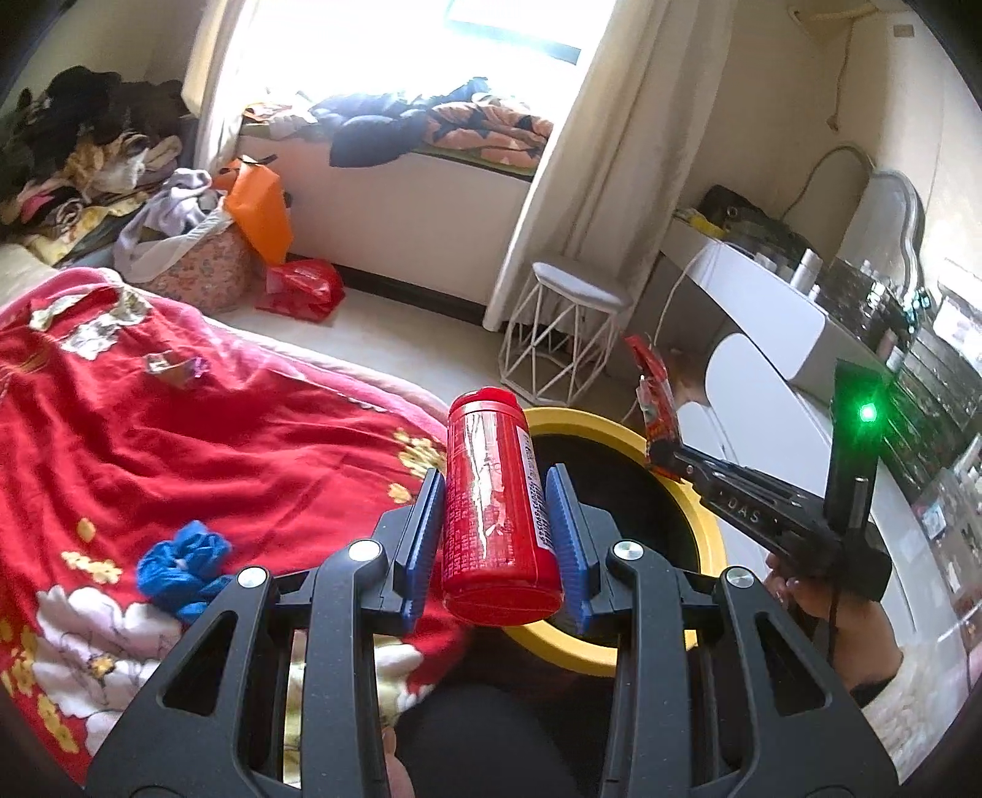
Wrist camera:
> Let's figure out how wide the red bottle at <499, 558> is. [centimeters] Roughly is fine. Digits only.
3
> How far does the red bottle at <499, 558> lie from the point of view of this shot (centimeters)? Roughly is fine. Digits only.
8
